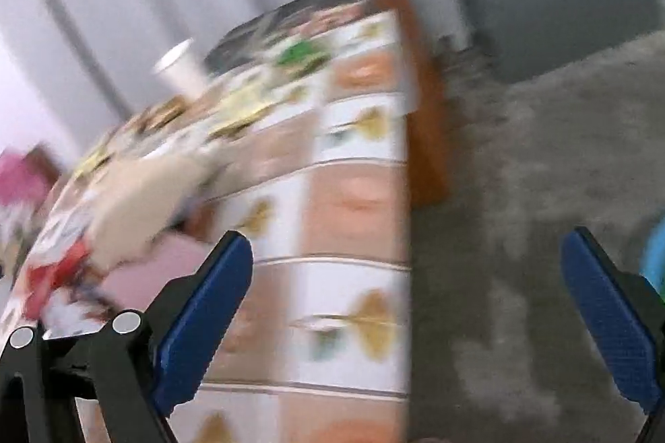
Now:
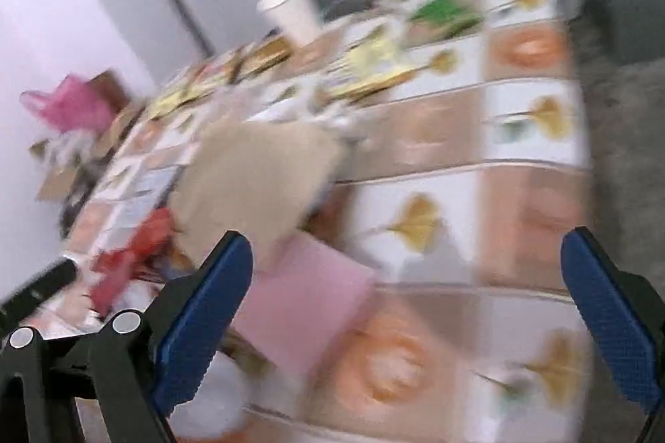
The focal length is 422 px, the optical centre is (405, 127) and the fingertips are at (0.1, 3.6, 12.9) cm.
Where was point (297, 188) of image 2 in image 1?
[166, 202]
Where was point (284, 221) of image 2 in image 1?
[156, 227]
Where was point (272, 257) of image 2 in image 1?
[144, 253]
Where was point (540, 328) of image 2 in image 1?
[354, 287]
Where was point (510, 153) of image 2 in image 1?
[333, 155]
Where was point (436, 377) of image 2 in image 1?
[266, 330]
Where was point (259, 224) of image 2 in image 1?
[139, 232]
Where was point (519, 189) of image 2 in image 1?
[338, 181]
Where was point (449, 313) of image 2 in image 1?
[274, 279]
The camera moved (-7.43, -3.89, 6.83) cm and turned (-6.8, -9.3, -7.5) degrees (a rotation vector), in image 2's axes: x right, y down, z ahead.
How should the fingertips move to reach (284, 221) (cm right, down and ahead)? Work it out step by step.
Match in image 1: (156, 227)
Lens distortion: too large to triangulate
Depth by eye ≈ 24.7 cm
Right of the camera ≈ -7.4 cm
Down from the camera ≈ 5.7 cm
Offset = (right, down, depth) − fingertips = (-7.4, 5.7, 24.7) − (0.1, 3.6, 12.9) = (-7.5, 2.1, 11.8) cm
Between the fingers? no
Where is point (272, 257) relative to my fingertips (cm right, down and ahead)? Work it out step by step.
Match in image 1: (144, 253)
Lens distortion: too large to triangulate
Depth by eye ≈ 23.5 cm
Right of the camera ≈ -8.0 cm
Down from the camera ≈ 7.8 cm
Offset = (right, down, depth) − fingertips = (-8.0, 7.8, 23.5) − (0.1, 3.6, 12.9) = (-8.1, 4.2, 10.6) cm
Between the fingers? no
